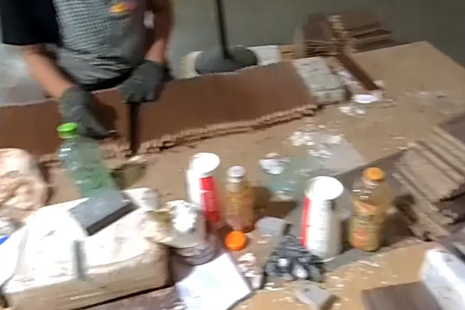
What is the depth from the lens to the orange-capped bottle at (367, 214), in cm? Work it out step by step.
Edge pixels: (373, 166), (367, 251)
Actual size across the view: about 16.7 cm
Size in pixels = sqrt((373 - 367)^2 + (251 - 166)^2) = 85 px
Focal length: about 390 px
Distance from the camera = focal length * actual size / size in pixels = 390 * 16.7 / 85 = 76.6 cm
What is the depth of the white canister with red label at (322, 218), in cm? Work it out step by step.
Edge pixels: (324, 176), (321, 259)
Actual size across the view: about 16.3 cm
Size in pixels = sqrt((324 - 321)^2 + (259 - 176)^2) = 83 px
Distance from the camera = focal length * actual size / size in pixels = 390 * 16.3 / 83 = 76.6 cm
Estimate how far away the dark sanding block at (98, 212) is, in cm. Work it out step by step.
Edge pixels: (77, 223), (126, 194)
Actual size across the view: about 11.2 cm
Size in pixels = sqrt((126 - 77)^2 + (223 - 194)^2) = 57 px
Distance from the camera = focal length * actual size / size in pixels = 390 * 11.2 / 57 = 76.6 cm
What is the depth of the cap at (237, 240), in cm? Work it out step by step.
Edge pixels: (224, 240), (247, 240)
Actual size across the view: about 5.0 cm
Size in pixels = 247 - 224 = 23 px
Distance from the camera = focal length * actual size / size in pixels = 390 * 5.0 / 23 = 84.8 cm
